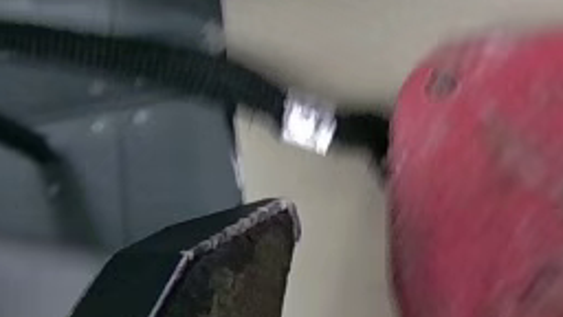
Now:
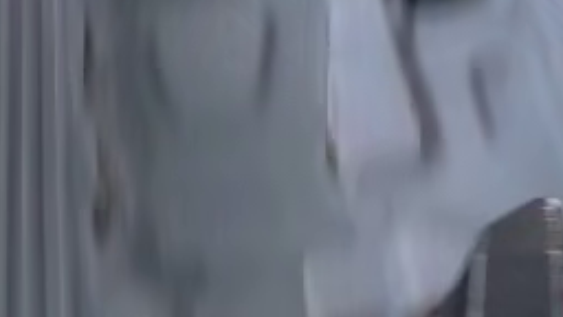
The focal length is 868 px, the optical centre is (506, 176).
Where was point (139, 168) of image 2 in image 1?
out of view
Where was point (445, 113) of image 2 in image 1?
out of view
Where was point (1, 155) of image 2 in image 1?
out of view
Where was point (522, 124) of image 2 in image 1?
out of view
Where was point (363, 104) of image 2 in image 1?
out of view
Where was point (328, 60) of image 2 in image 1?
out of view
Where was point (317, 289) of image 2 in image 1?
out of view
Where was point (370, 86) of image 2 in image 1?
out of view
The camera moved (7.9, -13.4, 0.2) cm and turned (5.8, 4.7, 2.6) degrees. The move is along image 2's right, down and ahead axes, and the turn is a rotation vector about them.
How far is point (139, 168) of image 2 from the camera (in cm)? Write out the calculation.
Same point in image 1: out of view, so can't triangulate
Depth by eye ≈ 18.6 cm
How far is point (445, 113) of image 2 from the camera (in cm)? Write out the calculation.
Same point in image 1: out of view, so can't triangulate
Depth by eye ≈ 19.8 cm
